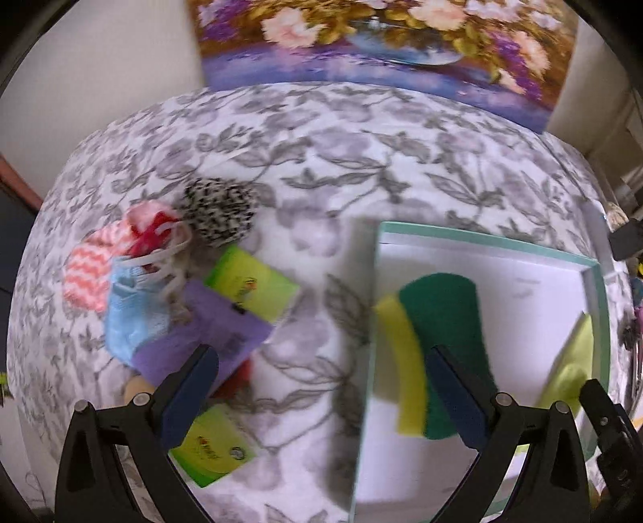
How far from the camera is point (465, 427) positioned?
0.065m

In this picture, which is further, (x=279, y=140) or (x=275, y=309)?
(x=279, y=140)

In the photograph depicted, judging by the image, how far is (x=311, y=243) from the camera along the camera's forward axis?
194 millimetres

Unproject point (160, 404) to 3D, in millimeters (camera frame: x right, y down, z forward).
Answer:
(-53, 42, 61)

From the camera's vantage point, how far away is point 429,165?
0.216 meters

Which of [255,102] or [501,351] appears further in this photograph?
[255,102]

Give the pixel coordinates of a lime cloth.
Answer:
(571,374)

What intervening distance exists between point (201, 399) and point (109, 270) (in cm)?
14.9

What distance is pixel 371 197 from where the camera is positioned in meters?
0.205

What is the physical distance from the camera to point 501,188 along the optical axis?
20.6 cm

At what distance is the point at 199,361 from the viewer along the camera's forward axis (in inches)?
3.48

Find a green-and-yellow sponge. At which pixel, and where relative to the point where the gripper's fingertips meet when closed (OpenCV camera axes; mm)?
(438, 322), offset (72, -7, 6)

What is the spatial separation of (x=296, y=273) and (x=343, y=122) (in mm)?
187

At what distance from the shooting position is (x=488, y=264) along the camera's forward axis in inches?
6.97

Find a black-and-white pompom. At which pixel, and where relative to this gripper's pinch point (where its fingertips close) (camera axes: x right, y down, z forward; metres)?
(221, 211), offset (-0.074, -0.083, 0.041)

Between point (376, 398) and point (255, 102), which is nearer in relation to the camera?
point (376, 398)

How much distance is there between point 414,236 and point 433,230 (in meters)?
0.015

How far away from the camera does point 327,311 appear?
6.94 inches

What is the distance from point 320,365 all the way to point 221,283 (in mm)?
90

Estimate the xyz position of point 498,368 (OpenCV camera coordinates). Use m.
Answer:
(0.143, 0.074, 0.150)
